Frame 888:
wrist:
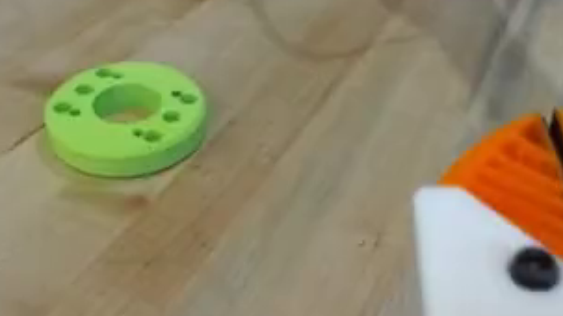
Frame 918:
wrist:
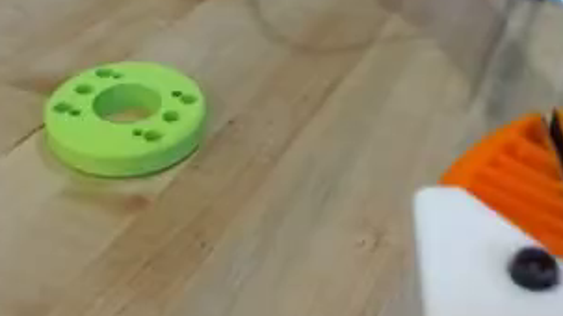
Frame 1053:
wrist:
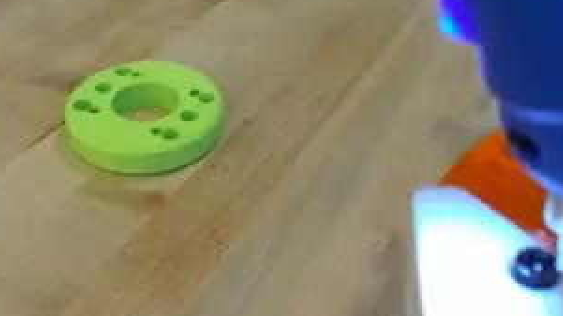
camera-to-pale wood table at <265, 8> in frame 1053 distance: 54.1 centimeters
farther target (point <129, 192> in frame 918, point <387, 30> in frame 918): Point <387, 30> in frame 918
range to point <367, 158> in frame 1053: 41.3 centimeters
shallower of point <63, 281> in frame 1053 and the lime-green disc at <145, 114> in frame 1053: Point <63, 281> in frame 1053
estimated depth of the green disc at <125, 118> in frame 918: 42.6 centimeters
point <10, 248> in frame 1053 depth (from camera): 35.9 centimeters
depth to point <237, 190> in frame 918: 39.1 centimeters
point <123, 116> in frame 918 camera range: 42.8 centimeters
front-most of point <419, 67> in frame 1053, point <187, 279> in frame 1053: Point <187, 279> in frame 1053
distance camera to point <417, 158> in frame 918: 41.4 centimeters
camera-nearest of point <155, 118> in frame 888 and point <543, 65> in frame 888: Point <155, 118> in frame 888
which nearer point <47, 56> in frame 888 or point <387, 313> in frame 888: Point <387, 313> in frame 888
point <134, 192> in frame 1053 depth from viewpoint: 38.9 centimeters
